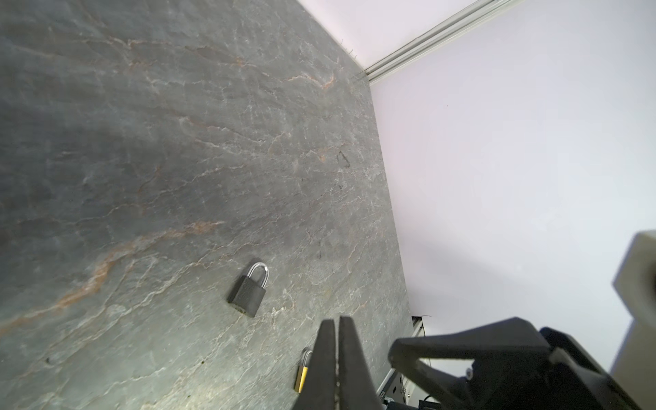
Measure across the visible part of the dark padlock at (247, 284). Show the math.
True size ~ 3.1 cm
Edges: (238, 280), (264, 293)
Size in the image = sqrt((264 - 238)**2 + (293 - 280)**2) = 29 px
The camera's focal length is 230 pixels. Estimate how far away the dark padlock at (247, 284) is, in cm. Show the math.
Depth = focal length * true size / size in the image = 230 * 3.1 / 29 = 24.6 cm
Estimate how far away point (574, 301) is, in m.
0.499
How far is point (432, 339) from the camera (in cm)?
12.1
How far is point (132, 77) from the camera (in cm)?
20.1
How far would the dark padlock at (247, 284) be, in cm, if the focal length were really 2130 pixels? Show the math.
Depth = focal length * true size / size in the image = 2130 * 3.1 / 29 = 227.7 cm
